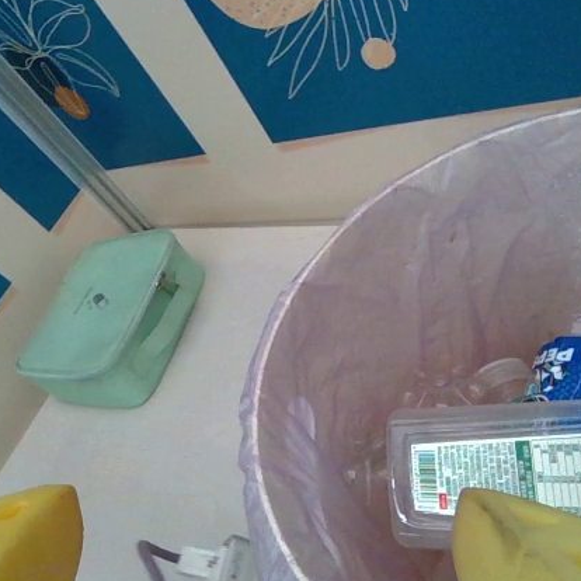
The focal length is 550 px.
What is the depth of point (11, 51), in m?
0.793
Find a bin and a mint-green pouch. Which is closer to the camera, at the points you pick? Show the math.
Bin: at (445, 277), depth ≈ 33.7 cm
Mint-green pouch: at (104, 343), depth ≈ 72.7 cm
Depths: 33.7 < 72.7
Closer to the camera: bin
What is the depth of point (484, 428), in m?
0.213
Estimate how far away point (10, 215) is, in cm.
87.8
